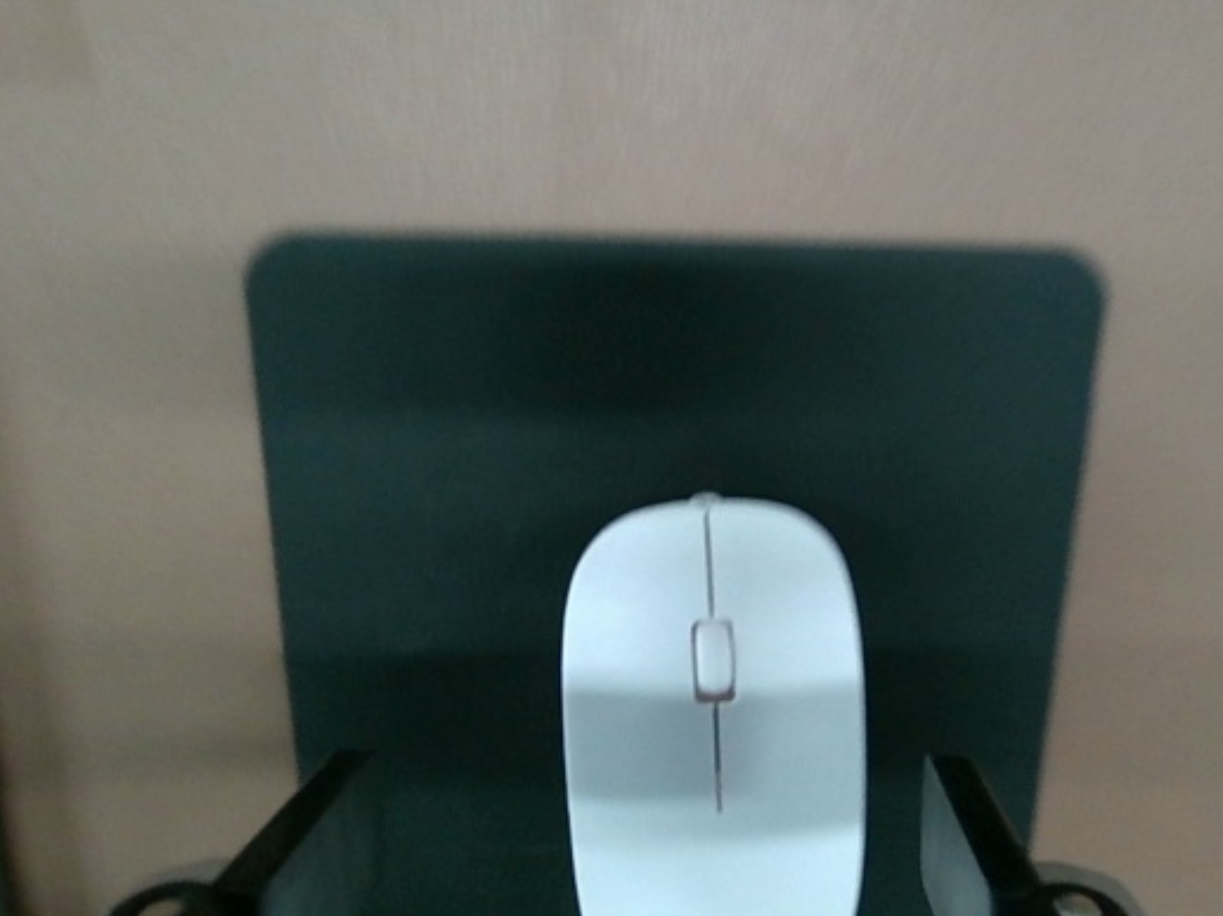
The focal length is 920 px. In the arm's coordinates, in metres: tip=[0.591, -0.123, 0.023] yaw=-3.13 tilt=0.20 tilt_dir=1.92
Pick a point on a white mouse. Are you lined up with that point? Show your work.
White mouse: at (710, 732)
Spot straight below the gripper: (653, 699)
Error right in the picture ≈ 0.012 m
Error up in the picture ≈ -0.008 m
Picture right, in the arm's axes = (cos(yaw), sin(yaw)) = (cos(-3.13), sin(-3.13)) = (-1.000, -0.012)
Picture up, in the arm's axes = (-sin(yaw), cos(yaw)) = (0.012, -1.000)
Move = error right × picture right + error up × picture up = 0.012 × (-1.000, -0.012) + (-0.008) × (0.012, -1.000) = (-0.012, 0.008) m
New position = tip + move = (0.591, -0.123) + (-0.012, 0.008) = (0.579, -0.115) m
Distance to move = √((-0.012)² + 0.008²) = 0.014 m
Lined up (within 0.02 m)? 0.014 < 0.02, so yes
